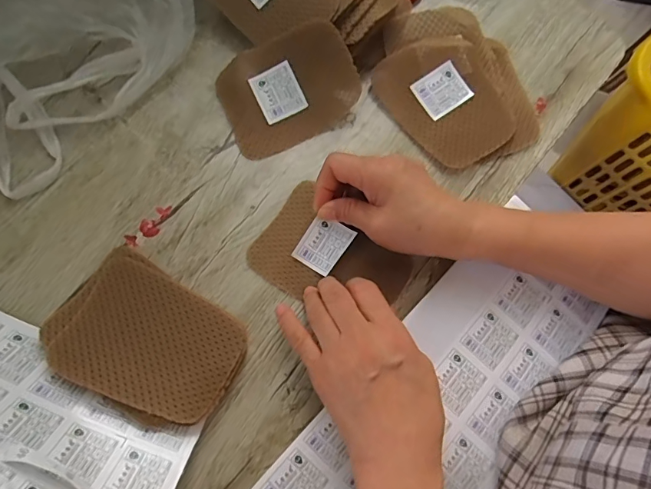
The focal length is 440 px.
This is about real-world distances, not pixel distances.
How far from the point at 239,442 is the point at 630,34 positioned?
1.510 meters

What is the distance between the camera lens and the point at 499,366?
0.345 m

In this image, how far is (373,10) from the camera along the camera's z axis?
1.292 feet

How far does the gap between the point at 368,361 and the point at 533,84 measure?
32.8 cm

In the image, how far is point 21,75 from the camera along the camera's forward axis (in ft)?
1.317

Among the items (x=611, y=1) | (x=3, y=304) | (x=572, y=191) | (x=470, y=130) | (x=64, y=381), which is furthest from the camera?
(x=611, y=1)

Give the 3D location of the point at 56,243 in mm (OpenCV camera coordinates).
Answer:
(-227, -1, 371)

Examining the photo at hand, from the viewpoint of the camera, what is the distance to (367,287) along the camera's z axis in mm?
315

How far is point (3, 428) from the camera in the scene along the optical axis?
0.914ft

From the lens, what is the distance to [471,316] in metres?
0.358

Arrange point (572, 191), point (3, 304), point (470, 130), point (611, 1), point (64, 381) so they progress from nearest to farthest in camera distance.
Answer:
point (64, 381), point (3, 304), point (470, 130), point (572, 191), point (611, 1)

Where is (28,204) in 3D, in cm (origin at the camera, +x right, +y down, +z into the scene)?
(-25.6, -3.4, 37.8)

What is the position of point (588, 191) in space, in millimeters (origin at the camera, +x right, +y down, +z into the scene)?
(528, -107, 882)

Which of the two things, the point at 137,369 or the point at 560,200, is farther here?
the point at 560,200

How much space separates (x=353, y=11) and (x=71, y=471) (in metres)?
0.412

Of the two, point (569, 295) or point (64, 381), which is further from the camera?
point (569, 295)

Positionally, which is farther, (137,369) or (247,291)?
(247,291)

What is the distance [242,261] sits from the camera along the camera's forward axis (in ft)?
1.216

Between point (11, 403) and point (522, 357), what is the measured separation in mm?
371

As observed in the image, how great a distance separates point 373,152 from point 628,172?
1.974ft

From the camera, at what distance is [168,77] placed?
1.375 ft

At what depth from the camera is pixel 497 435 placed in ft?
1.066

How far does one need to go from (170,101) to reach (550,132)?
0.361 metres
